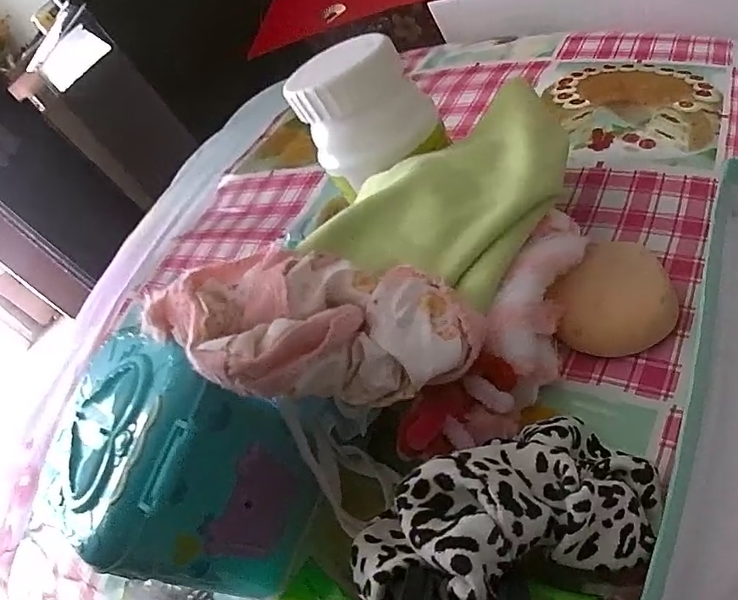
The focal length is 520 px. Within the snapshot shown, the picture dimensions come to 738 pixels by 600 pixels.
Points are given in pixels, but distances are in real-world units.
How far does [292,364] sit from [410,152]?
0.419 feet

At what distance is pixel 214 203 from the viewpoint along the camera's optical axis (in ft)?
1.370

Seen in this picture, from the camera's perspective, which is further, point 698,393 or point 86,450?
point 86,450

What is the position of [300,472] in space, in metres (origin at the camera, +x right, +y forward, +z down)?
(-0.026, 0.178, 0.060)

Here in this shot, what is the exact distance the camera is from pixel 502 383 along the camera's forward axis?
155mm

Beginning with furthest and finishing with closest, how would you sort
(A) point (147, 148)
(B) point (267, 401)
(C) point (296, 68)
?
(A) point (147, 148), (C) point (296, 68), (B) point (267, 401)

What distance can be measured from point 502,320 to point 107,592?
249 mm

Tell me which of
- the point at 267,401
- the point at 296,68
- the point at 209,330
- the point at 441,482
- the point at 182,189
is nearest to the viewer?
the point at 441,482

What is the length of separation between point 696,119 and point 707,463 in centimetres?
19.8

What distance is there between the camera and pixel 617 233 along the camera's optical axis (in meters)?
0.207

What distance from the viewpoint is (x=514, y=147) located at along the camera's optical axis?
18.9 cm

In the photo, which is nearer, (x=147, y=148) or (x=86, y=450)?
(x=86, y=450)

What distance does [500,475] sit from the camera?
0.114m

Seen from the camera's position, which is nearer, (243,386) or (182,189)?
(243,386)

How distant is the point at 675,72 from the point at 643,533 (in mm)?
282

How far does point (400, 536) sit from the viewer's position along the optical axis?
11.2cm

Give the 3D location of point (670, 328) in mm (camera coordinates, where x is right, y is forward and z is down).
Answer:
(104, 160, 5)

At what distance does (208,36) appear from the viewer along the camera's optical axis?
0.653 metres

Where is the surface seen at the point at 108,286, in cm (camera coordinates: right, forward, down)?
(-24.0, 44.2, -2.6)

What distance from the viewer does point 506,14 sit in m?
0.420

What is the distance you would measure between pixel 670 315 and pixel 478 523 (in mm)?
110

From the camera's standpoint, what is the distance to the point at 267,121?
1.594 feet

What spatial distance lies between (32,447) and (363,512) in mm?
341
